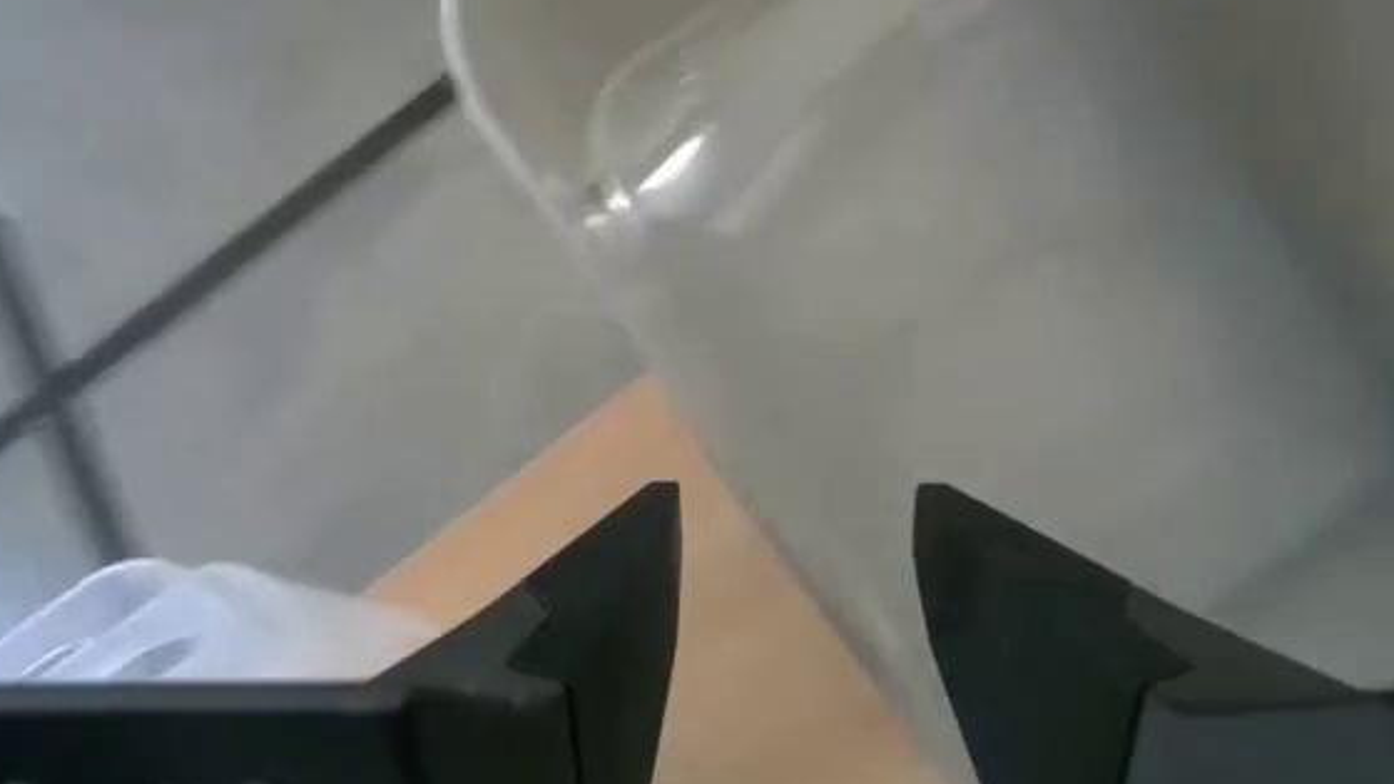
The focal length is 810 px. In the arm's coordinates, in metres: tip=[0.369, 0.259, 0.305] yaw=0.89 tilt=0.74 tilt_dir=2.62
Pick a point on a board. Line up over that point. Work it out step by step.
Board: at (770, 643)
Going straight down, the gripper lands at: (831, 611)
Offset right in the image ≈ -0.019 m
Offset up in the image ≈ -0.007 m
Image right, in the arm's axes = (cos(yaw), sin(yaw)) = (cos(0.89), sin(0.89)) = (0.629, 0.777)
Image up, in the arm's axes = (-sin(yaw), cos(yaw)) = (-0.777, 0.629)
Move = offset right × image right + offset up × image up = -0.019 × (0.629, 0.777) + (-0.007) × (-0.777, 0.629) = (-0.007, -0.019) m
New position = tip + move = (0.369, 0.259) + (-0.007, -0.019) = (0.362, 0.240) m
Length of the move = √((-0.007)² + (-0.019)²) = 0.02025 m
Lined up to begin with (within 0.02 m)? 0.02025 ≥ 0.02, so no
